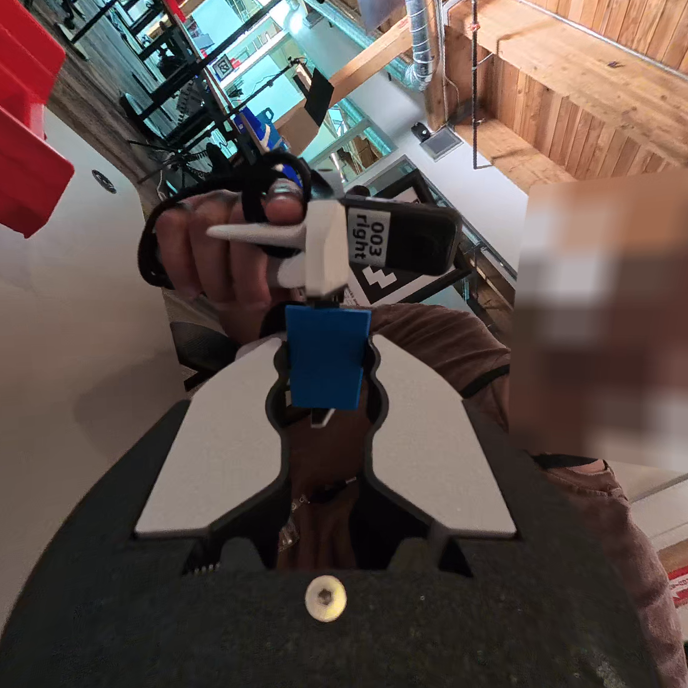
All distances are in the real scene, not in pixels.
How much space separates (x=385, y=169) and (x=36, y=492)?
202.91 inches

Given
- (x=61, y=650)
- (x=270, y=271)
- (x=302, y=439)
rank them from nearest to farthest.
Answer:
(x=61, y=650) < (x=270, y=271) < (x=302, y=439)

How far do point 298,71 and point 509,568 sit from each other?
122.50 inches

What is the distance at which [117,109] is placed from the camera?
2.805 m

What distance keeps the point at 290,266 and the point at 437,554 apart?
161mm

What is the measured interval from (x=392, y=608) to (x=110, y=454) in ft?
0.901

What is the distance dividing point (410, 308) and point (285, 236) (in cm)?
39.1

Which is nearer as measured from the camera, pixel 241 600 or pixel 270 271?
pixel 241 600

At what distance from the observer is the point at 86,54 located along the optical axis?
2853 mm

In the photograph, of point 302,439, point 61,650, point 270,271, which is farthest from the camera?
point 302,439

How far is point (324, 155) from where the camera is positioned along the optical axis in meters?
5.005

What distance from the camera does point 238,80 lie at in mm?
4659

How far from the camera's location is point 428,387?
9.9cm

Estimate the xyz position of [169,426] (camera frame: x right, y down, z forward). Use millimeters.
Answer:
(-44, 21, 81)

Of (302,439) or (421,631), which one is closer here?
(421,631)

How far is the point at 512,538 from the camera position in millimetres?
60

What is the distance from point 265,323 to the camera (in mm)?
217

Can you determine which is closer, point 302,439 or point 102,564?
point 102,564

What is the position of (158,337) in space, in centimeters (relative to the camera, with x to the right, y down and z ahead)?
(-21.6, -0.6, 38.2)

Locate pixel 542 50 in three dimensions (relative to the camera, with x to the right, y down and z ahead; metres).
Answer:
(1.606, -2.370, 2.967)

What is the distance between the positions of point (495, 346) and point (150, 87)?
5.334m

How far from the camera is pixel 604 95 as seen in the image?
8.621 feet

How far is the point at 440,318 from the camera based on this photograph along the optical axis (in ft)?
1.615
